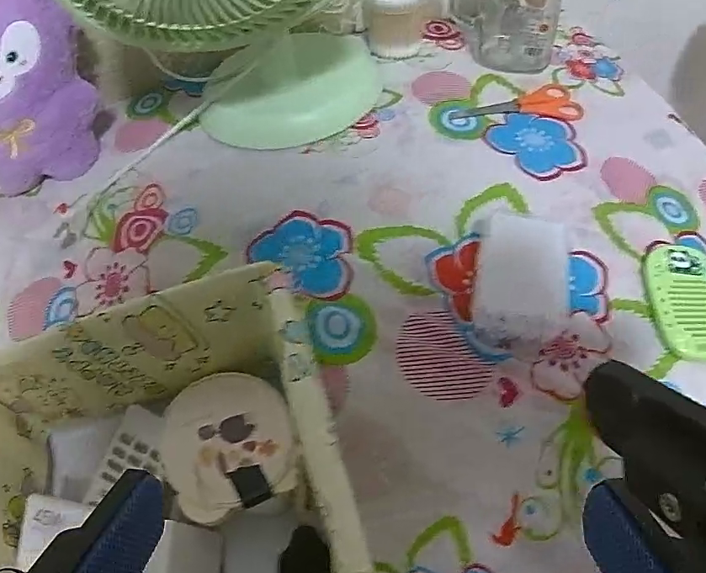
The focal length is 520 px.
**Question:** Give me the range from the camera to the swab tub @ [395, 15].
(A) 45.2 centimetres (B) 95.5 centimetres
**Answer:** (A)

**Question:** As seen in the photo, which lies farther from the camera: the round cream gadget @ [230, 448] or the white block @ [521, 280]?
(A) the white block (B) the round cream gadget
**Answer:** (A)

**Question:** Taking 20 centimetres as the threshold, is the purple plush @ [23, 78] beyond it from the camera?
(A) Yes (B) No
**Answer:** (A)

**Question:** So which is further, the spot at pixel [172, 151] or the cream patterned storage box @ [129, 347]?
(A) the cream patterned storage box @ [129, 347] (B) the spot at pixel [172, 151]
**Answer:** (B)

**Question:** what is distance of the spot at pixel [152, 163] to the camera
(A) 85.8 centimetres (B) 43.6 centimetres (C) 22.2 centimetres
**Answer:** (B)

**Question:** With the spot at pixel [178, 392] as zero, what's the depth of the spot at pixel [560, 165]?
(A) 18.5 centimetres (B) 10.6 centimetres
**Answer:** (B)

